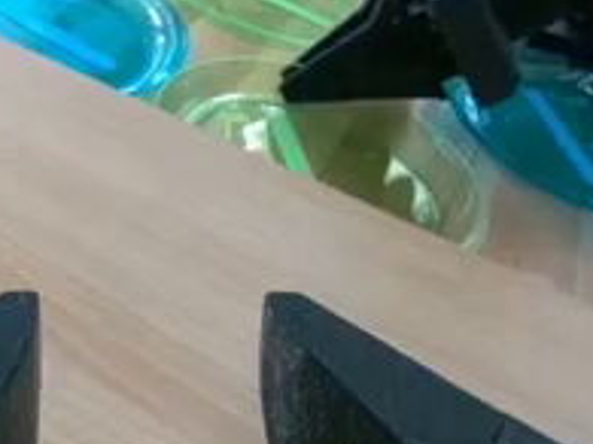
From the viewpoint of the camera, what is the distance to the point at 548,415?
33.2 cm

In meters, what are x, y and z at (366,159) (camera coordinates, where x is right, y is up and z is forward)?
(0.031, 0.031, 0.501)

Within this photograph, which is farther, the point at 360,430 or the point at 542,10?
the point at 542,10

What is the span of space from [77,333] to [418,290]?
128 millimetres

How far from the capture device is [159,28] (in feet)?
1.698

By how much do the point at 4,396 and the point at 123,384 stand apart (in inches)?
7.94

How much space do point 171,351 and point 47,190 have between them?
0.250 feet

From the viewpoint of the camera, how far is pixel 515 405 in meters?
0.329

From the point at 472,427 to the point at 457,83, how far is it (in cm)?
51.5

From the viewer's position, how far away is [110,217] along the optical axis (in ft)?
1.070

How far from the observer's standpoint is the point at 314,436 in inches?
3.57

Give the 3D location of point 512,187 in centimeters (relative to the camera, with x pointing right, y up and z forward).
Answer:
(10.3, 1.8, 52.8)

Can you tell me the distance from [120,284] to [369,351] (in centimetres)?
22.0

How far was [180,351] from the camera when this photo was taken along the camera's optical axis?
0.957 feet

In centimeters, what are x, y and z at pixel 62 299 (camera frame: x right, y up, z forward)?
(-7.0, -2.3, 28.9)

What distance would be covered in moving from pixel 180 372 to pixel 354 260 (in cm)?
9.3

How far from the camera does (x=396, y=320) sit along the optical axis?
340 mm

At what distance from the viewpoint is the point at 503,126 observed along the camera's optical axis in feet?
1.833

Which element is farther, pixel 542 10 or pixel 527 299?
pixel 542 10

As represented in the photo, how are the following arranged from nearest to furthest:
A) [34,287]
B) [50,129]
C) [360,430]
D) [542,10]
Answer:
[360,430]
[34,287]
[50,129]
[542,10]

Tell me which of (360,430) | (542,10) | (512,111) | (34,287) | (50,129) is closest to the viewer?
(360,430)

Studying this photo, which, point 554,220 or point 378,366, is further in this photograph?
point 554,220

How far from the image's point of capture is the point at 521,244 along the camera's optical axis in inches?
19.20
